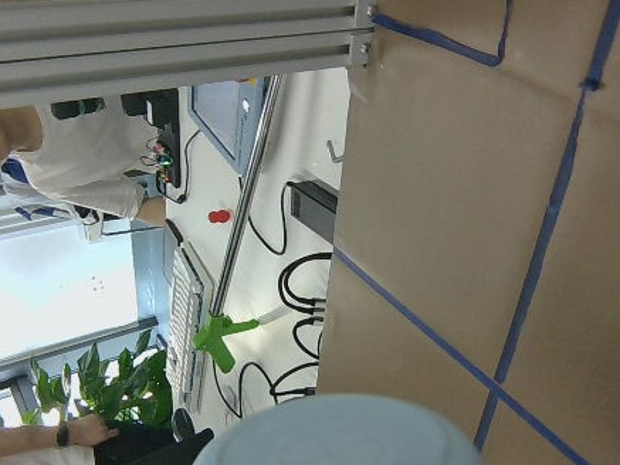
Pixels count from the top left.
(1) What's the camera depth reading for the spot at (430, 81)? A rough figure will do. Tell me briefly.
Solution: Its depth is about 21 inches.
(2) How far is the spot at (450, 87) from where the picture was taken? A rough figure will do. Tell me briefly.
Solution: The spot at (450, 87) sits about 20 inches away.
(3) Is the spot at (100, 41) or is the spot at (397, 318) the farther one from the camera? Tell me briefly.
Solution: The spot at (397, 318), it's more distant.
